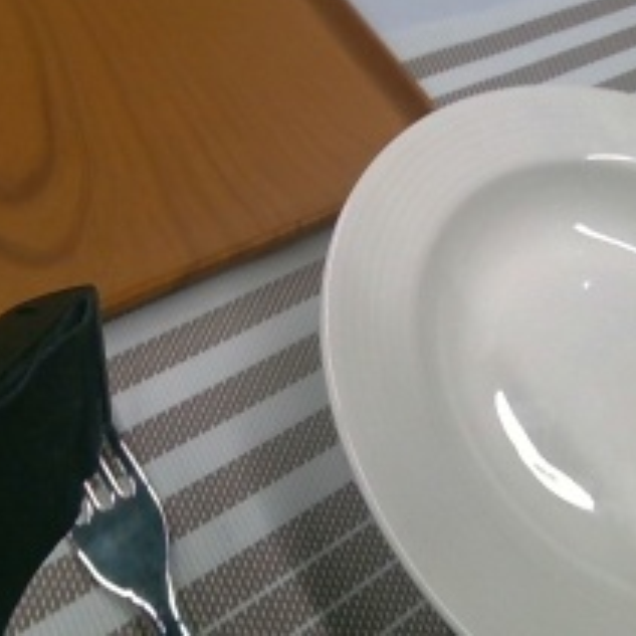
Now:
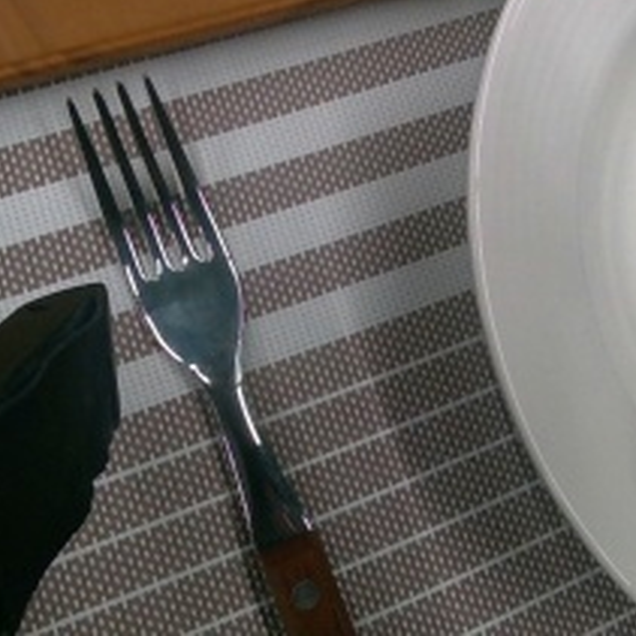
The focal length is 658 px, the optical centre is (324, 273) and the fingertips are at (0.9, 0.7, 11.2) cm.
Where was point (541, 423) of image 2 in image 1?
[430, 559]
